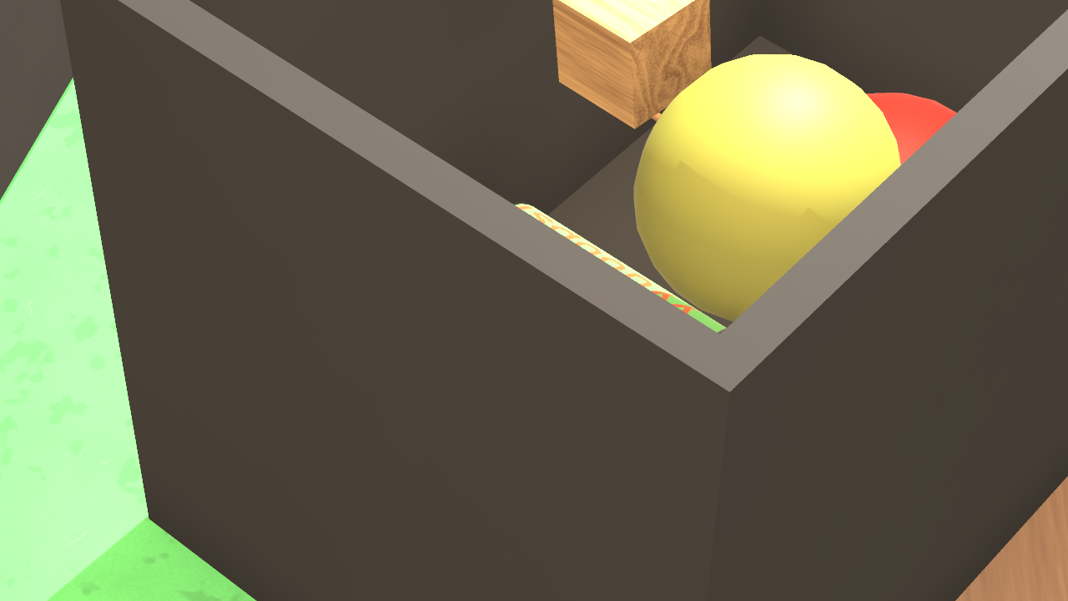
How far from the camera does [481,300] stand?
21.55 inches

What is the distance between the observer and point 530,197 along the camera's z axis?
817 mm

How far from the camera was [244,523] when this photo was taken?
0.706 meters

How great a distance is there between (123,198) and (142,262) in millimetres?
22

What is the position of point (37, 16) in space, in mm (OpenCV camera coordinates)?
(-267, -153, 1350)

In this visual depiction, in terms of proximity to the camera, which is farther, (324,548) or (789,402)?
(324,548)

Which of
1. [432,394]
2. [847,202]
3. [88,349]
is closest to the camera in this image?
[432,394]

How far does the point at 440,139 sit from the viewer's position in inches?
29.60

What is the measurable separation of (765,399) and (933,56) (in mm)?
345

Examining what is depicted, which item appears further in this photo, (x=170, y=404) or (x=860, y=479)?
(x=170, y=404)

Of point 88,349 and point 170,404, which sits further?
point 88,349

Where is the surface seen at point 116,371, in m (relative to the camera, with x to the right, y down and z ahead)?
(-0.132, 0.023, 0.792)

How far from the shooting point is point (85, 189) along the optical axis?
2.771 ft

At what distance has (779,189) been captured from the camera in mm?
664

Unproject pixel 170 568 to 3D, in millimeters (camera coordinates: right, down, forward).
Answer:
(-108, 79, 742)

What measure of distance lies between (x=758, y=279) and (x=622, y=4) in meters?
0.085

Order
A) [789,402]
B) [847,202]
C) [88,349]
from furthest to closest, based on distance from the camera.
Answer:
[88,349] > [847,202] > [789,402]

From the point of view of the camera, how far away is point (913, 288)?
0.560 metres

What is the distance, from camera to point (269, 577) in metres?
0.717

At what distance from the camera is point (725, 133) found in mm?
669

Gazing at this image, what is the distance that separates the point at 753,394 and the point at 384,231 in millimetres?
96

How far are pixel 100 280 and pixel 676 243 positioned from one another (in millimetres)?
227
